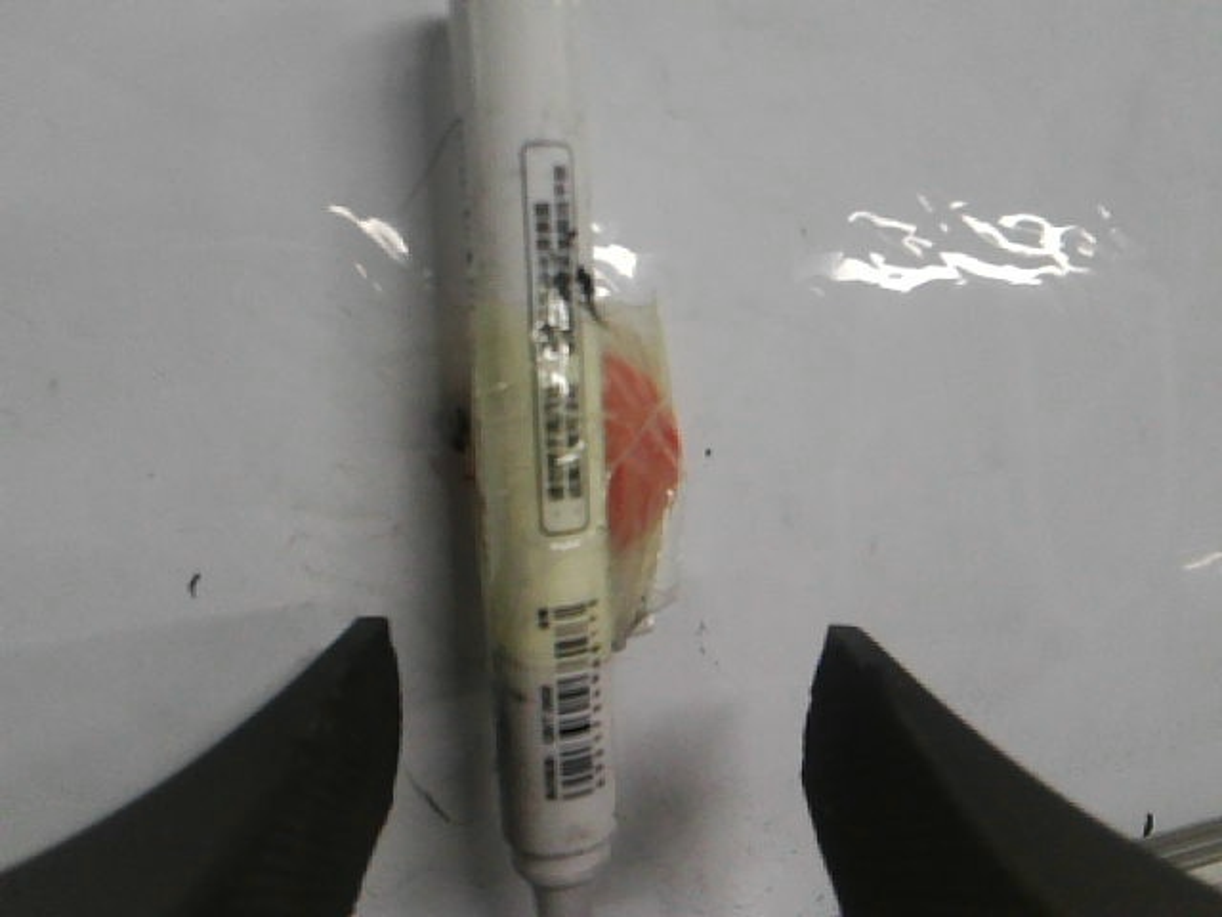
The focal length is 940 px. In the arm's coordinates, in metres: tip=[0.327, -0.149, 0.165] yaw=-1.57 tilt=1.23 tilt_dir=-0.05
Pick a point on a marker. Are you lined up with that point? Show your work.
Marker: at (543, 459)
Where the gripper would land, going straight down: (606, 696)
Error right in the image ≈ -0.012 m
Error up in the image ≈ 0.017 m
Image right, in the arm's axes = (cos(yaw), sin(yaw)) = (cos(-1.57), sin(-1.57)) = (0.001, -1.000)
Image up, in the arm's axes = (-sin(yaw), cos(yaw)) = (1.000, 0.001)
Move = error right × image right + error up × image up = -0.012 × (0.001, -1.000) + 0.017 × (1.000, 0.001) = (0.017, 0.012) m
Goal = tip + move = (0.327, -0.149) + (0.017, 0.012) = (0.344, -0.137) m
Length of the move = √(0.017² + 0.012²) = 0.021 m
Lined up (within 0.02 m)? 0.021 ≥ 0.02, so no
